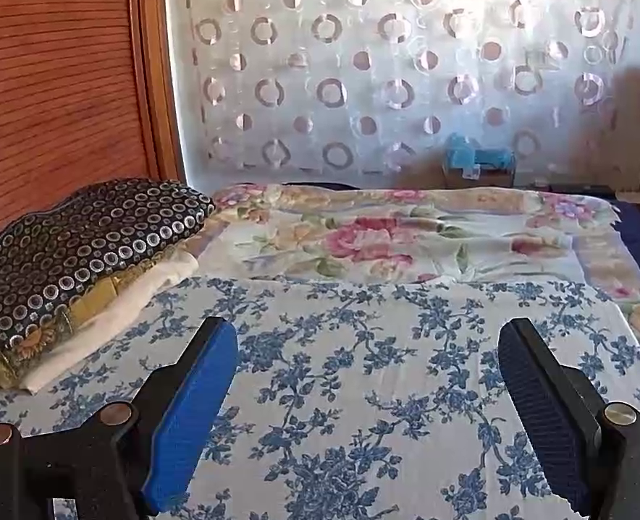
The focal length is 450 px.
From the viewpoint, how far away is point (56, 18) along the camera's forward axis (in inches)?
38.29

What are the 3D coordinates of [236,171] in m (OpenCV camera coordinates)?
(-0.465, -0.477, 2.433)

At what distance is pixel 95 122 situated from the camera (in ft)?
4.060

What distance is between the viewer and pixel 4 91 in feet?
2.795

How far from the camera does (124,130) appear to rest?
1.394 metres

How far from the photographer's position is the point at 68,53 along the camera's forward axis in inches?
41.79

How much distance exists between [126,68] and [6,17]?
0.575 meters

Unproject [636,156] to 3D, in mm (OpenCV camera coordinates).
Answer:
(1553, -482, 1796)

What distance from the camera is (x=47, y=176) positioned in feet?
3.475

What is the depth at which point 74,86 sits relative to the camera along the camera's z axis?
1.118 m

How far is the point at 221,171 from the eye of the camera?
245.5 cm

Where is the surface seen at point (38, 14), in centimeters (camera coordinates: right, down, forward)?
(-77.8, -61.8, 90.5)

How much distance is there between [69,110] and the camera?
111.0cm
